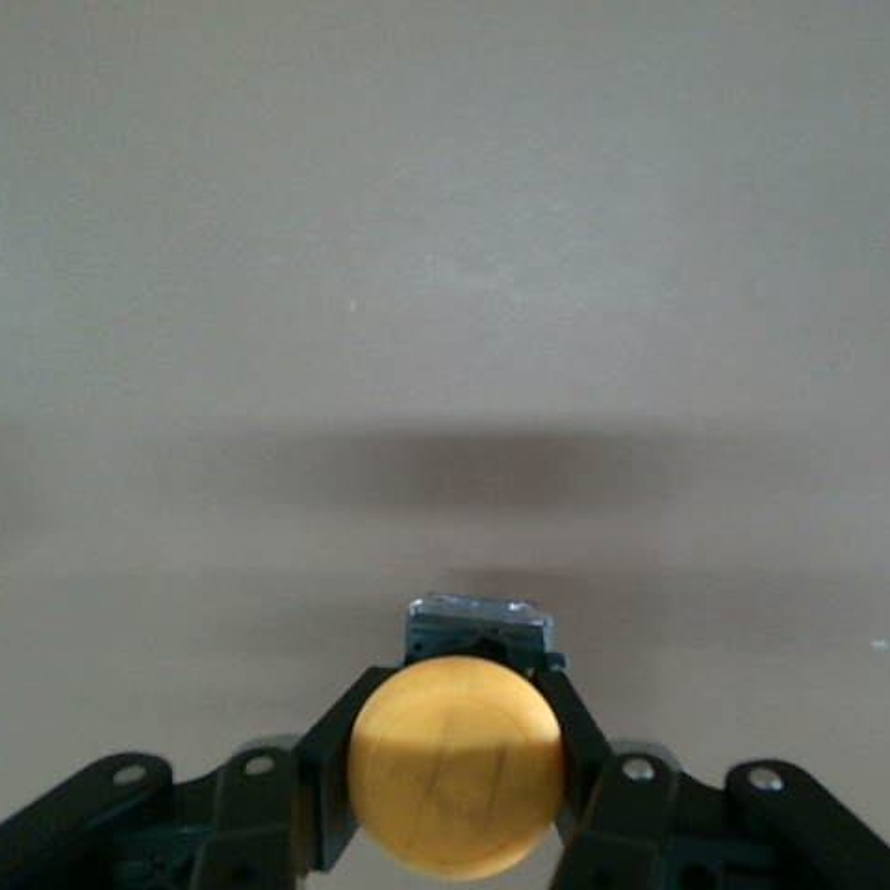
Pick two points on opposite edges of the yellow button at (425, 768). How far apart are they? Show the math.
Real size ≈ 3.7 cm
Edge pixels: (349, 768), (562, 768)
Apparent size = 562 - 349 = 213 px
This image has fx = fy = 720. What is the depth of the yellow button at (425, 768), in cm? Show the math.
Depth = focal length · real size / apparent size = 720 · 3.7 / 213 = 12.5 cm
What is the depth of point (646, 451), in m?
0.26
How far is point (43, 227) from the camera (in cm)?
24.9
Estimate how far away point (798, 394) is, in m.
0.26
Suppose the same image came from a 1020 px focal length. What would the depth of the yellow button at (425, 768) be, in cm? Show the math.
Depth = focal length · real size / apparent size = 1020 · 3.7 / 213 = 17.7 cm
